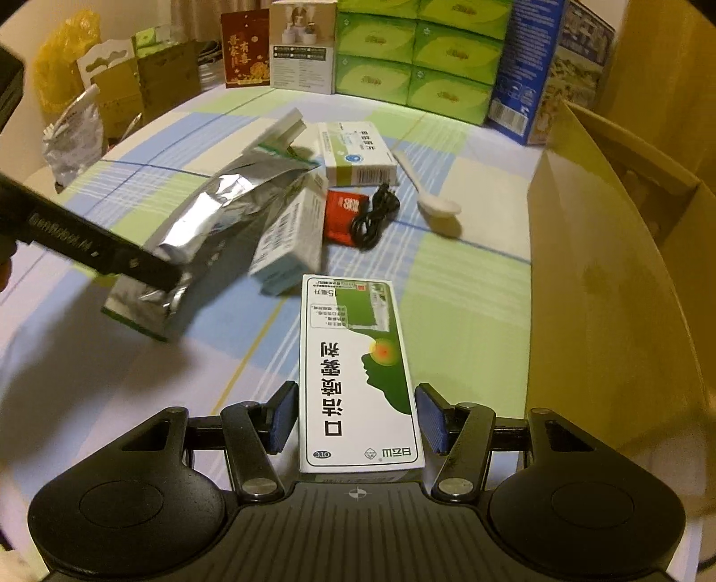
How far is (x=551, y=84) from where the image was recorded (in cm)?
35.4

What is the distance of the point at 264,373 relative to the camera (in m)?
0.192

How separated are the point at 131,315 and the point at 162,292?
0.025 meters

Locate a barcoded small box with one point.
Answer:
(291, 237)

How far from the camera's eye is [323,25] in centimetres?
40.2

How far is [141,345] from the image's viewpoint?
7.62 inches

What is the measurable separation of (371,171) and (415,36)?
0.300 meters

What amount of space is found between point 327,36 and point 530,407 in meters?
0.583

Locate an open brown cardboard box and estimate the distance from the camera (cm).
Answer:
(604, 269), 12.6 cm

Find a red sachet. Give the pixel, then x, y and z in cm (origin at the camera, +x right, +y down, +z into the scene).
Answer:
(343, 215), at (-1.0, -7.6, 26.6)

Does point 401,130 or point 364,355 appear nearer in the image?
point 364,355

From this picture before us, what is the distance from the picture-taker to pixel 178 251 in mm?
191

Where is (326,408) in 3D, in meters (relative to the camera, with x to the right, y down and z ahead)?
(-0.011, 0.037, 0.122)

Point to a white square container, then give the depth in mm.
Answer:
(282,130), 296 mm

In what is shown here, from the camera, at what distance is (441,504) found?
0.172ft

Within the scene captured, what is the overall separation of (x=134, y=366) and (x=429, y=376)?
0.190 metres

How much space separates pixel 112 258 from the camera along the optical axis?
0.433 ft

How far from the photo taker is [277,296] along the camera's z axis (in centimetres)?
22.9

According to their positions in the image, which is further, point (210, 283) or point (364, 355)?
point (210, 283)

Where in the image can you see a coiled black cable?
(374,215)

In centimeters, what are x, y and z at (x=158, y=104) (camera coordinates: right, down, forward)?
(-71.3, -73.9, 89.4)

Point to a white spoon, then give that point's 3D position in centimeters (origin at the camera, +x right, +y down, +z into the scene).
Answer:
[432, 197], at (7.2, -10.4, 29.7)
